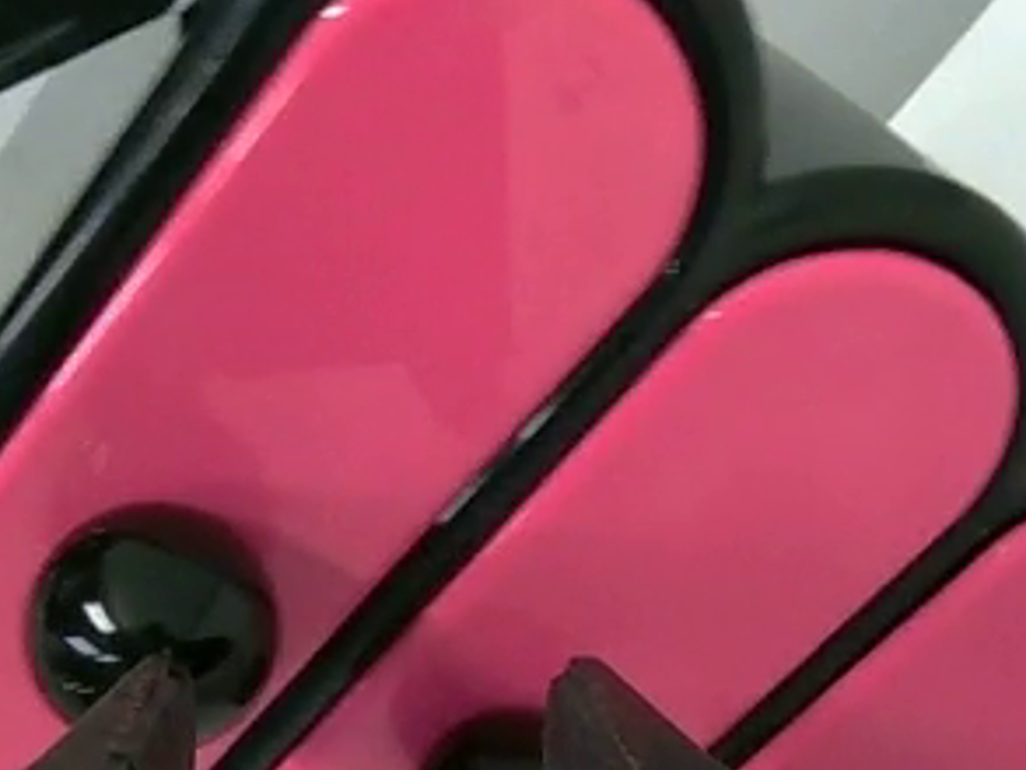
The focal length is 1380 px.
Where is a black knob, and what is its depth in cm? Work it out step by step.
Location: (134, 589)
Edges: (37, 603), (276, 639)
Size in pixels = sqrt((276 - 37)^2 + (639 - 603)^2) = 242 px
Actual size: about 2.8 cm
Depth = focal length * actual size / size in pixels = 1380 * 2.8 / 242 = 16.0 cm
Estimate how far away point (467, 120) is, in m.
0.151
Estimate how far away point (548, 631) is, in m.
0.187
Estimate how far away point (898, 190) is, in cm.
16.6
